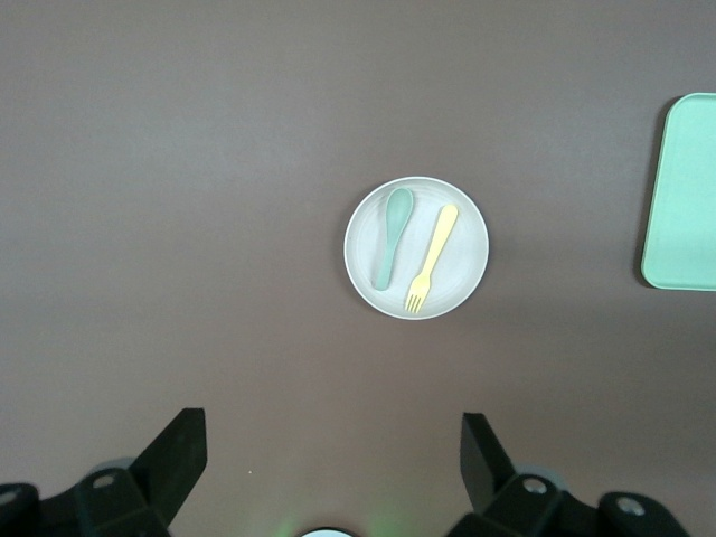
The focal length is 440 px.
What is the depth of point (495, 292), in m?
0.633
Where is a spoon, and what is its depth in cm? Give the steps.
Pixel: (398, 209)
Opposite edges: (387, 287), (402, 188)
Size in pixels = √((402 − 387)² + (287 − 188)²) = 100 px
Real size ≈ 14.0 cm
Distance = focal length × real size ÷ size in pixels = 440 × 14.0 ÷ 100 = 61.6 cm
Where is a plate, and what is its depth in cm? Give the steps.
Pixel: (461, 265)
Opposite edges: (344, 248), (488, 248)
Size in pixels = 488 − 344 = 144 px
Real size ≈ 20.2 cm
Distance = focal length × real size ÷ size in pixels = 440 × 20.2 ÷ 144 = 61.7 cm
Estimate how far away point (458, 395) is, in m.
0.662
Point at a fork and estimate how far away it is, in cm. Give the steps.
Pixel: (449, 213)
Opposite edges: (410, 312), (453, 205)
Size in pixels = √((453 − 410)² + (312 − 205)²) = 115 px
Real size ≈ 16.3 cm
Distance = focal length × real size ÷ size in pixels = 440 × 16.3 ÷ 115 = 62.4 cm
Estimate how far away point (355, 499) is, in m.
0.697
